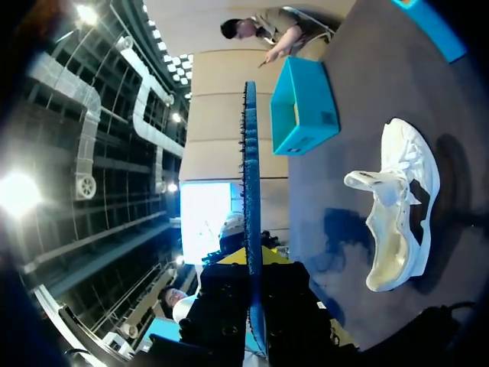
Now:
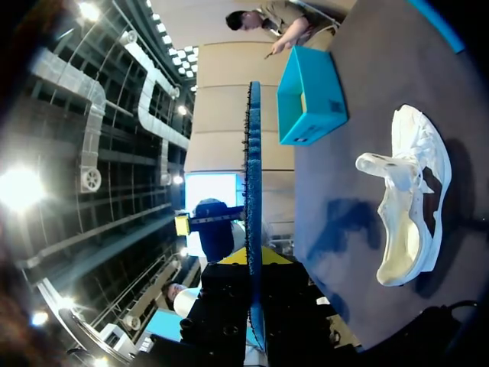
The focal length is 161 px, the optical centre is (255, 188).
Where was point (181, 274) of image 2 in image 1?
[177, 282]
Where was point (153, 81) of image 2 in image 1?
[148, 88]
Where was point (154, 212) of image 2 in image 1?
[149, 221]
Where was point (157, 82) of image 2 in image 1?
[151, 89]
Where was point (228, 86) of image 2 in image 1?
[222, 95]
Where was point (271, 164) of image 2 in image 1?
[266, 172]
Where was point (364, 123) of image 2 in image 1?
[356, 134]
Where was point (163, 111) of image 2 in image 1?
[158, 118]
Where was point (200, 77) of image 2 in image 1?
[195, 85]
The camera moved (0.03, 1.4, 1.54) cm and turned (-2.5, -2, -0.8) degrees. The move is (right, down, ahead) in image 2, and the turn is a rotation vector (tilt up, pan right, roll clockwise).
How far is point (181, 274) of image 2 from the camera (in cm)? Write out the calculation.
Same point in image 1: (177, 282)
Lens distortion: too large to triangulate
Estimated depth ≈ 630.8 cm
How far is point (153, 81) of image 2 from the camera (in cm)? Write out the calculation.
Same point in image 1: (148, 88)
Lens distortion: too large to triangulate
Estimated depth ≈ 386.2 cm
